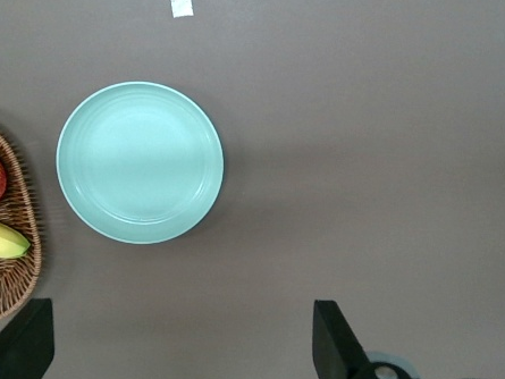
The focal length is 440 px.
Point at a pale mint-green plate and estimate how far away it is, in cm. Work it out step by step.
Position in the image: (139, 150)
Edges: (57, 162), (222, 162)
Span in the image = 222 - 57 = 165 px
Real span ≈ 19.8 cm
Distance from the camera = focal length · real span / span in the image = 440 · 19.8 / 165 = 52.8 cm
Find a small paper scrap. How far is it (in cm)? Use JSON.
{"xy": [182, 7], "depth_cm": 51.8}
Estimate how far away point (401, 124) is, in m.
0.545
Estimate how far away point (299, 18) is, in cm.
52.2
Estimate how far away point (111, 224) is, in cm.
54.7
